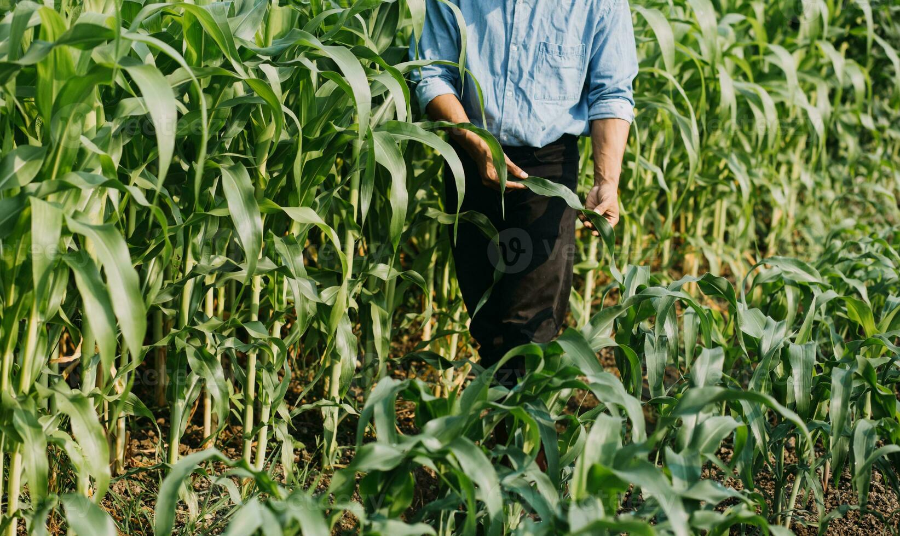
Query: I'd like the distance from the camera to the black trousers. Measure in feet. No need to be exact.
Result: 9
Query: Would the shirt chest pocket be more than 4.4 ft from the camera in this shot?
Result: yes
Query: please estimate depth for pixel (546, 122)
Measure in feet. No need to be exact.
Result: 9
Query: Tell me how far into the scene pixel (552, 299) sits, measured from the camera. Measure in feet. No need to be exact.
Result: 10
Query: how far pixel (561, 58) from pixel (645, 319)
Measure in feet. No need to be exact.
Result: 2
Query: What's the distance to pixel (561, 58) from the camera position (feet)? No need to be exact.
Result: 9
